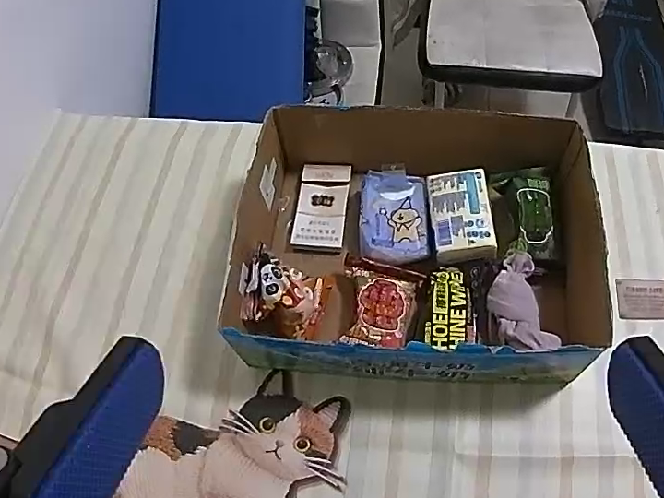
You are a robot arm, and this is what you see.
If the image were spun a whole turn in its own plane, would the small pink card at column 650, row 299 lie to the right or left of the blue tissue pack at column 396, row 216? right
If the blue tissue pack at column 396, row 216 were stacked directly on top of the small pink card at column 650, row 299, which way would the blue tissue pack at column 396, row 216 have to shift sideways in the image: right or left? right
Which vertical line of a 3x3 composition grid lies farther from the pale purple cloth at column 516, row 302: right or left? left
